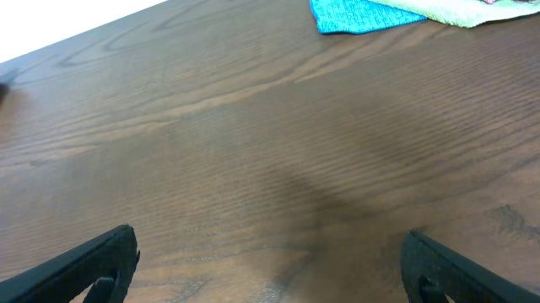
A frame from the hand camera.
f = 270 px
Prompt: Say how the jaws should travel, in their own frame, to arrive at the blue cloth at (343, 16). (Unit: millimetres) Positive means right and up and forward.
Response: (92, 83, 302)

